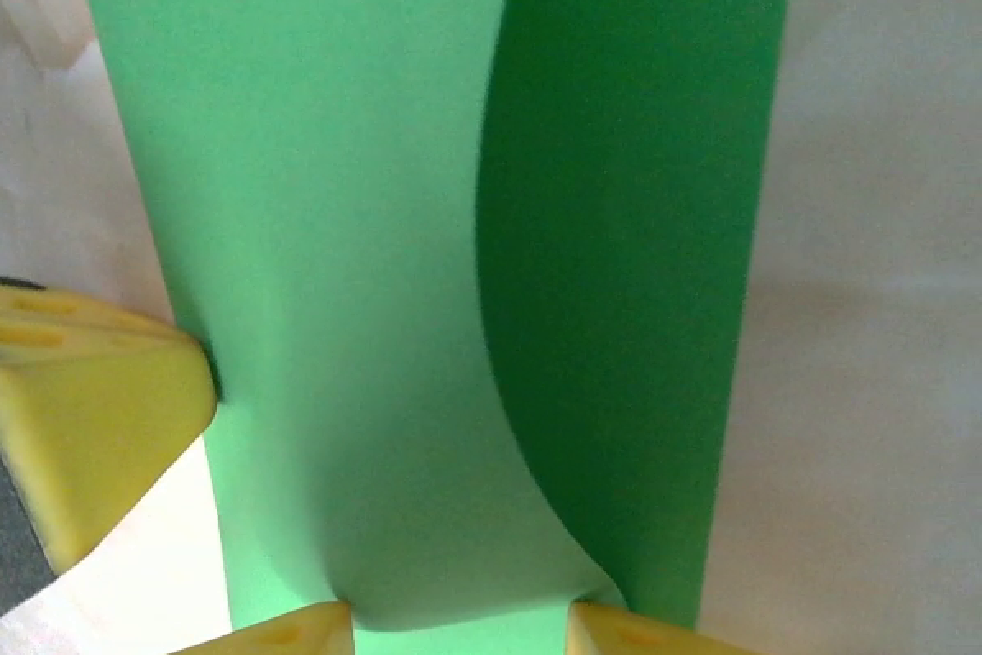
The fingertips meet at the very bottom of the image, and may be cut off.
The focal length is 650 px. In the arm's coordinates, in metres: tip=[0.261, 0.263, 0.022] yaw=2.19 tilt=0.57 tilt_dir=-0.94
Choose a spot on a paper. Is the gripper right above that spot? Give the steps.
Paper: at (342, 237)
Where the gripper would land: (503, 583)
Error right in the picture ≈ -0.028 m
Error up in the picture ≈ 0.052 m
Picture right, in the arm's axes = (cos(yaw), sin(yaw)) = (cos(2.19), sin(2.19)) = (-0.580, 0.814)
Picture up, in the arm's axes = (-sin(yaw), cos(yaw)) = (-0.814, -0.580)
Move = error right * picture right + error up * picture up = -0.028 * (-0.580, 0.814) + 0.052 * (-0.814, -0.580) = (-0.026, -0.053) m
Target = tip + move = (0.261, 0.263) + (-0.026, -0.053) = (0.235, 0.210) m
Length of the move = sqrt((-0.026)^2 + (-0.053)^2) = 0.059 m
Lined up (within 0.02 m)? 0.059 >= 0.02, so no
